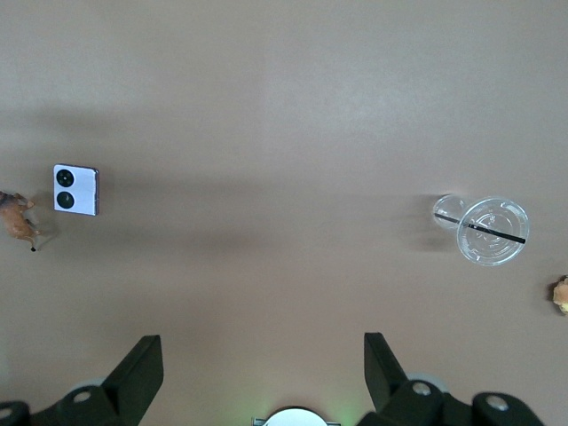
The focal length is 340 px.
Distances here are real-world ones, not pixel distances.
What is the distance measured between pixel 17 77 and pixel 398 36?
2.124 ft

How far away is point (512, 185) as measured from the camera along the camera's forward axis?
591 millimetres

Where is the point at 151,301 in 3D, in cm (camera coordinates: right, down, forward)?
(-26.1, 16.8, 66.3)

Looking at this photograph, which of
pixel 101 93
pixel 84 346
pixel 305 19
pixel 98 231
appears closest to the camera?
pixel 305 19

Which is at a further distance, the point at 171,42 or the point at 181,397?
the point at 181,397

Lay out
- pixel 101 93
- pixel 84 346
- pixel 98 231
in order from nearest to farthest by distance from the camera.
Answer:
pixel 101 93 < pixel 98 231 < pixel 84 346

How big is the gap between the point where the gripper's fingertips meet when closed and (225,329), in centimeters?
54.4

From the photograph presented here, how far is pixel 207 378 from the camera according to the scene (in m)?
0.696

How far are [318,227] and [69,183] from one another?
44.7 centimetres

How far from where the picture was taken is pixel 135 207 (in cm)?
62.5

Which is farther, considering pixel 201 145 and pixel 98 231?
pixel 98 231

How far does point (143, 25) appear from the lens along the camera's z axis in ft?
1.836

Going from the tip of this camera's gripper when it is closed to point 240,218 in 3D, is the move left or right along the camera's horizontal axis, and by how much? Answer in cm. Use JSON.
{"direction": "left", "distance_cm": 7.1}

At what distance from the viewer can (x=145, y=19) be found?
1.829ft

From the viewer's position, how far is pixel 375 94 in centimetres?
56.8

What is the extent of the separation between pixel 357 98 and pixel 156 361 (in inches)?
20.69

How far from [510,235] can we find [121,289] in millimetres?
661

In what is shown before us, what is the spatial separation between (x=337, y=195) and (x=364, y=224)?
0.071 meters

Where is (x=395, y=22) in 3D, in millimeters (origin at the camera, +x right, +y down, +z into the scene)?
(174, -306, 544)

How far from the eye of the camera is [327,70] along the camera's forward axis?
563 millimetres

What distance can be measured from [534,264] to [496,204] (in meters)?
0.246

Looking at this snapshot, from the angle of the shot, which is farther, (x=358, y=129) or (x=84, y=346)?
(x=84, y=346)

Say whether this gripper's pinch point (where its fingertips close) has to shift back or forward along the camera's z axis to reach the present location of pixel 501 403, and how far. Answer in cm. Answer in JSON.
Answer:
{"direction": "back", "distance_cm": 7.0}

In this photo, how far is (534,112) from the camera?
0.564 m

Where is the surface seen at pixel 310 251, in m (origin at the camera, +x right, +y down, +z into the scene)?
(0.044, 0.068, 0.630)

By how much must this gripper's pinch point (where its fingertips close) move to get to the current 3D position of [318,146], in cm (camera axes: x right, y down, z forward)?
(6.6, -17.6, 42.6)

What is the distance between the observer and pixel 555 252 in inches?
24.15
